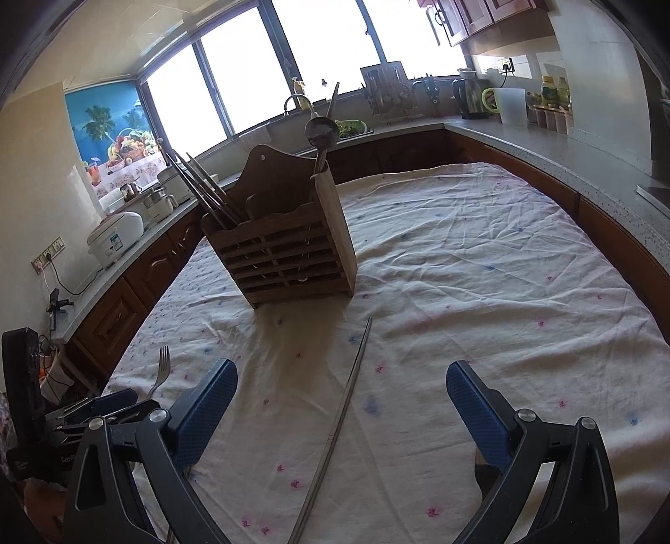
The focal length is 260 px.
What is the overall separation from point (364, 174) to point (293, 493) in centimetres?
127.3

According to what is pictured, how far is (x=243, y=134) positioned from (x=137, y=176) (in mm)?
955

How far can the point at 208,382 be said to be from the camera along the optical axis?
0.085m

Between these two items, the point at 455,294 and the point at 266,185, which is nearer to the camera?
the point at 455,294

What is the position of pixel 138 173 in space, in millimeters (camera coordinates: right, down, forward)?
(-1633, -922, 1450)

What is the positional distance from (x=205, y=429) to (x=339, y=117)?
178.6cm

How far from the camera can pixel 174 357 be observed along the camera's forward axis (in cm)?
29.3

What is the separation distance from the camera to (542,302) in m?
0.190

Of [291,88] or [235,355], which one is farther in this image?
[291,88]

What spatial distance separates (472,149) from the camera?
741 mm

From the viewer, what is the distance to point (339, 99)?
136.9 cm

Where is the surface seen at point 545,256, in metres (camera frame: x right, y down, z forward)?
(0.240, -0.036, 0.230)

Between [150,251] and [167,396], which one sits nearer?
[167,396]

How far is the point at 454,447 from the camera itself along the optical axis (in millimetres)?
136

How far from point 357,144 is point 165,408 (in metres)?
1.227

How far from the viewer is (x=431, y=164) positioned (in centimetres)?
110.3

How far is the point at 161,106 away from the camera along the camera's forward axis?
4.853 feet

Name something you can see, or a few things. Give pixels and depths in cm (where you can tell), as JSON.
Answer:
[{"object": "kettle", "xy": [473, 96], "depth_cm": 87.5}, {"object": "wooden utensil holder", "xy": [284, 242], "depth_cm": 25.6}, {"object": "rice cooker", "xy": [117, 242]}]
